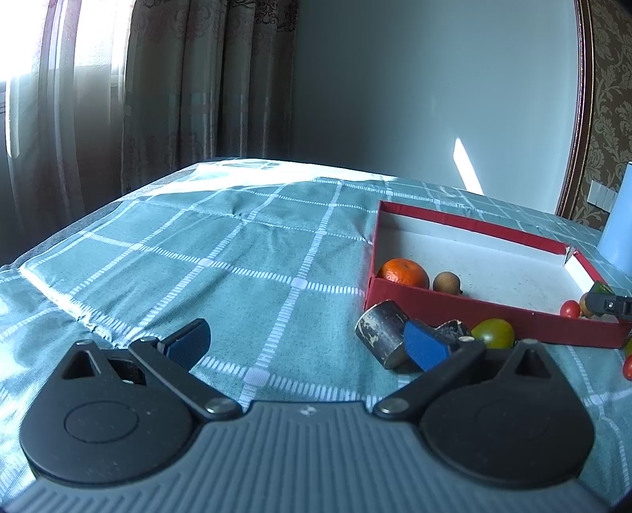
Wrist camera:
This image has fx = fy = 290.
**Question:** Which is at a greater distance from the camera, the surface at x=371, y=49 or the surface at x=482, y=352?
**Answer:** The surface at x=371, y=49 is further away.

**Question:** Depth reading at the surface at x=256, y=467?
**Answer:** Estimated at 4.2 cm.

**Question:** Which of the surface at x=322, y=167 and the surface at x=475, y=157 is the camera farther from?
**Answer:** The surface at x=475, y=157 is further.

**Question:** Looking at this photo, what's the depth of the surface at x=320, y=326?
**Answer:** Around 20.8 cm.

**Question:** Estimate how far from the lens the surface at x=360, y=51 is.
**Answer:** Around 102.3 cm.

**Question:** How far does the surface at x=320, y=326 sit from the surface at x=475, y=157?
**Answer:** Just about 110.4 cm.

